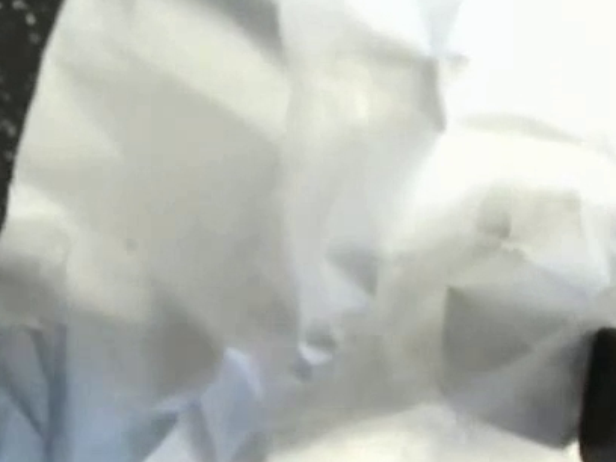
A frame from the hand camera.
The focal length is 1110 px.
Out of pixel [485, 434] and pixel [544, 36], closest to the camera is pixel [544, 36].
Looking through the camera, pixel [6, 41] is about 14.7 centimeters away.
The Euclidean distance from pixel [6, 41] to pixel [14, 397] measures 5.1 centimeters.
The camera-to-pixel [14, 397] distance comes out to 15.6 centimeters.
